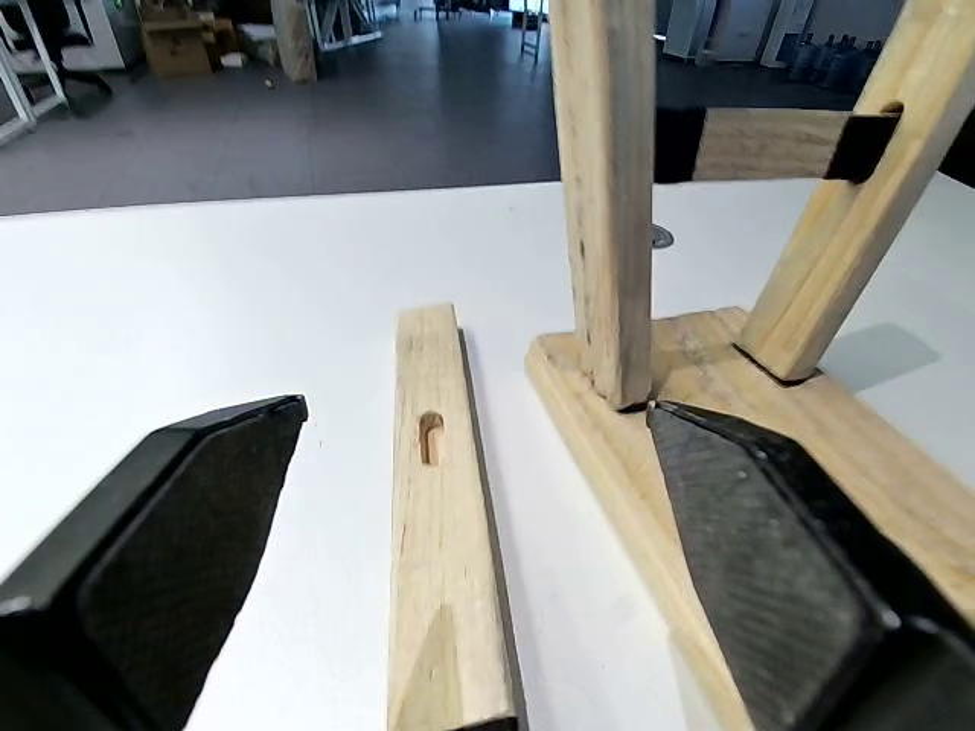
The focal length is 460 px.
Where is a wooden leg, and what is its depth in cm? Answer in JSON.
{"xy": [604, 54], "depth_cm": 13.3}
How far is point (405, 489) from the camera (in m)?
0.173
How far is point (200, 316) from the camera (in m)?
0.286
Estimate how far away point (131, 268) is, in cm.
31.9
